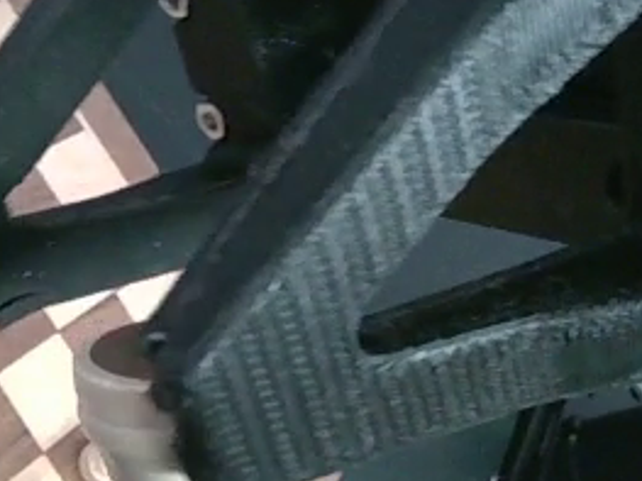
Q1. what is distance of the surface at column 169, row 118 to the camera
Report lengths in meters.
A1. It's about 0.434 meters away.

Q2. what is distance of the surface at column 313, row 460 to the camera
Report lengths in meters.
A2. It's about 0.078 meters away.

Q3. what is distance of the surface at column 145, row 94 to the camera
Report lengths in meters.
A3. It's about 0.429 meters away.

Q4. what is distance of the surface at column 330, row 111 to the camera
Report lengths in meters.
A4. It's about 0.074 meters away.

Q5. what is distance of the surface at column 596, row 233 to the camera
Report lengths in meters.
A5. It's about 0.129 meters away.

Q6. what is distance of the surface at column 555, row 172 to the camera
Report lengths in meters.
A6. It's about 0.128 meters away.

